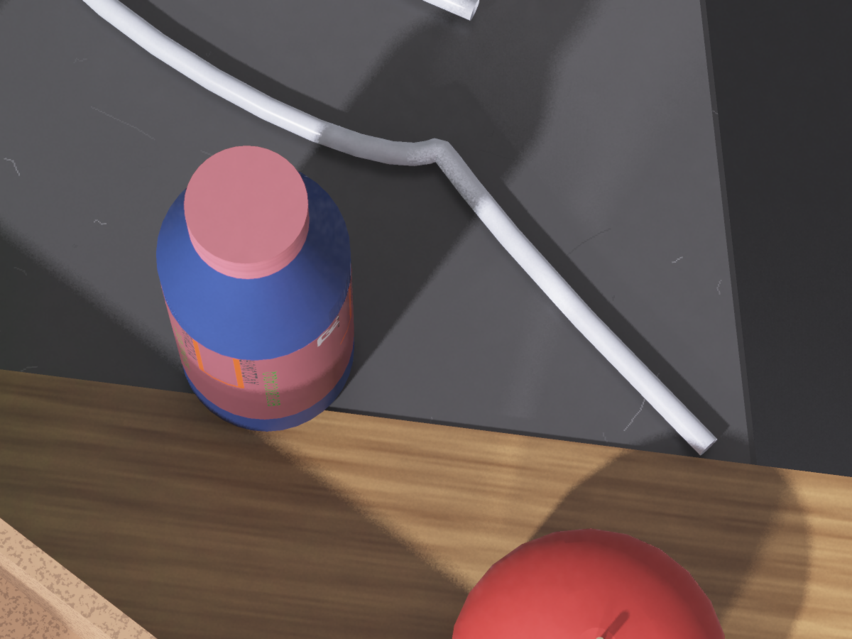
Q1. Camera-to-bottle at [258, 290] range? Use millimeters.
A1. 703

Q2. how far away is the spot at [367, 70] from the camera in this shot
Use millimeters.
A2. 841

Q3. distance from camera to the spot at [192, 64]? Use millimeters.
A3. 831

Q4. distance camera the spot at [183, 179]
Use millimeters.
A4. 831

Q5. Has the spot at [334, 336] got more than 600mm of space between it and the camera?
A5. Yep.

Q6. Measure the bottle at [258, 290] to the spot at [110, 333], straight line. Use millimeters.
A6. 126

